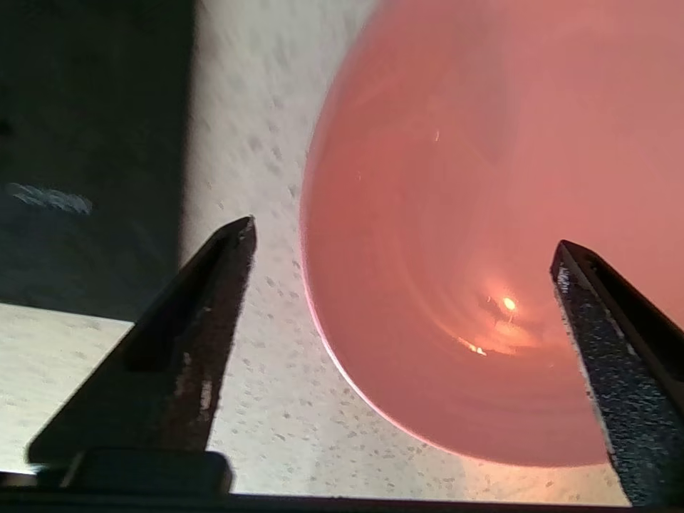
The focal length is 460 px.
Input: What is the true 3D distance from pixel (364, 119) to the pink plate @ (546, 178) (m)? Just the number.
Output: 0.064
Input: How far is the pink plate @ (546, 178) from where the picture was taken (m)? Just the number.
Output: 0.151
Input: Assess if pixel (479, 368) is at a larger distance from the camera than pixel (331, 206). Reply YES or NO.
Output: YES.
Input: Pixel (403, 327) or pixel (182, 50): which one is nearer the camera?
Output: pixel (182, 50)
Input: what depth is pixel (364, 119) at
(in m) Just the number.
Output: 0.138
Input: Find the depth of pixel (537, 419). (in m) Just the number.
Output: 0.189
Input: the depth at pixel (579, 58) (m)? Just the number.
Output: 0.136
